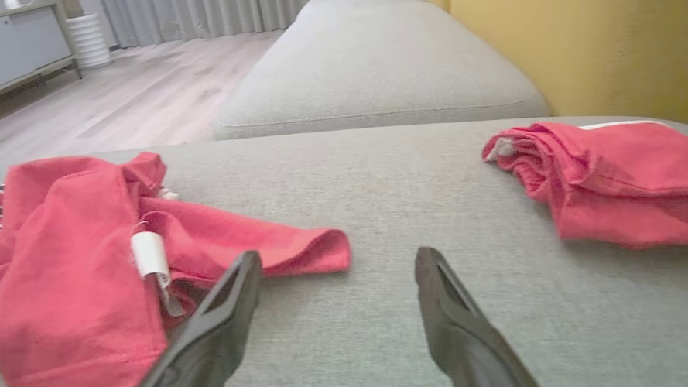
How far does the camera sit from point (566, 192)? Round it. Answer: About 22 centimetres.
what's the gap in depth from point (183, 289) to point (684, 120)
Round it. Answer: Point (684, 120) is 31 centimetres farther back.
When you look at this picture and think about how far things are from the camera, which would you say is nearer, point (678, 200) or point (121, 60)? Answer: I'd say point (678, 200).
